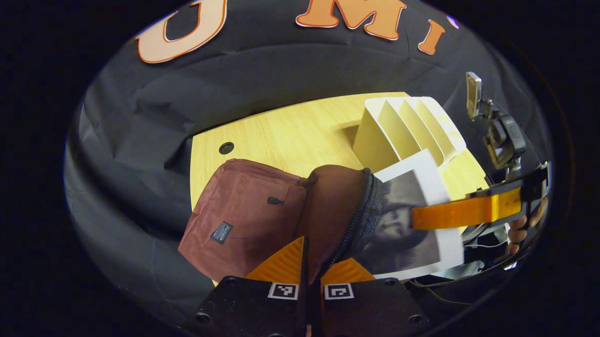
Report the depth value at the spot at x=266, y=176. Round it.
35 cm
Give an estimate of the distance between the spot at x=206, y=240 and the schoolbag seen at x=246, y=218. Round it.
11 cm
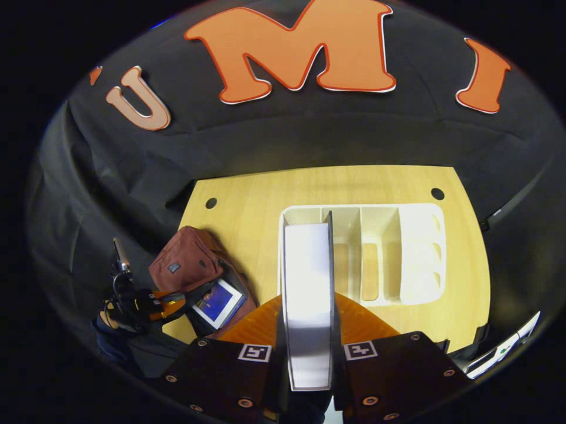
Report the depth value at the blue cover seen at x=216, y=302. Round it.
47 cm
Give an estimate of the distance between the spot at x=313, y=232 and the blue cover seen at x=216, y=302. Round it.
51 cm
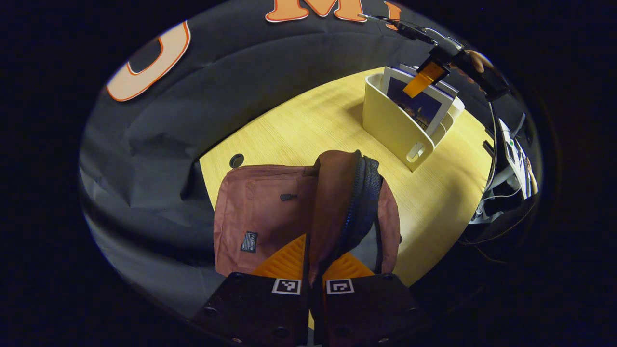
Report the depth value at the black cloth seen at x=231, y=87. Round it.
33 cm
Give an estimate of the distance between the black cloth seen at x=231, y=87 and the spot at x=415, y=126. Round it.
48 cm
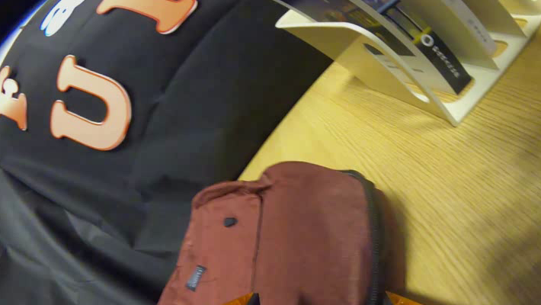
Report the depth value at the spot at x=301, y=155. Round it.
44 cm
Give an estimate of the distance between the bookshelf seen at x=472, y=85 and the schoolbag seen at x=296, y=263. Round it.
26 cm
